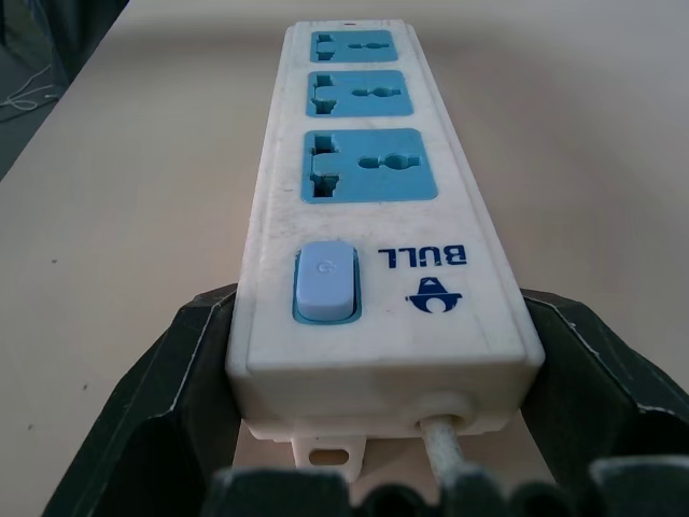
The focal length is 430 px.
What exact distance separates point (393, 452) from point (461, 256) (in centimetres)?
5.2

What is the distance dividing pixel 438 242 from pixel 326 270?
0.083ft

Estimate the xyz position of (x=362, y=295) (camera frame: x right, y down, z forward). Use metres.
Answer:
(0.004, 0.007, 0.079)

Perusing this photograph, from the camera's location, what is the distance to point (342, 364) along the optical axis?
0.070 metres

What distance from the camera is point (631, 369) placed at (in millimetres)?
62

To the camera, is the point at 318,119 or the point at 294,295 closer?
the point at 294,295

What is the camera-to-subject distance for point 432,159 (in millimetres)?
108

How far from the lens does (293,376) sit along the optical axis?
7.0cm

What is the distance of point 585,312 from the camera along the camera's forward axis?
0.071 m

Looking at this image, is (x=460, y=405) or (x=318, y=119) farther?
(x=318, y=119)

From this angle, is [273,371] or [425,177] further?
[425,177]

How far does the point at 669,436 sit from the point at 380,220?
0.197 feet

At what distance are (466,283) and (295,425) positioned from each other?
4.2 centimetres

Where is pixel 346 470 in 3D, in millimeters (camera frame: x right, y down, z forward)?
(2, 47, 94)

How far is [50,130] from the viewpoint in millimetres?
197

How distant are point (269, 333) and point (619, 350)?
0.056 m

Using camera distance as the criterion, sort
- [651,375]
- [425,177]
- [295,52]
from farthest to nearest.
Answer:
[295,52] > [425,177] > [651,375]

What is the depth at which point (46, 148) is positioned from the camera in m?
0.188

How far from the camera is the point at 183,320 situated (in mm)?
70

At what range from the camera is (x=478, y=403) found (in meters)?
0.076

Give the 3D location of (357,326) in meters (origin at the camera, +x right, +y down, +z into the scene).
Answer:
(0.003, 0.012, 0.074)

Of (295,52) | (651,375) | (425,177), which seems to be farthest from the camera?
(295,52)

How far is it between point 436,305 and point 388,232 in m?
0.021
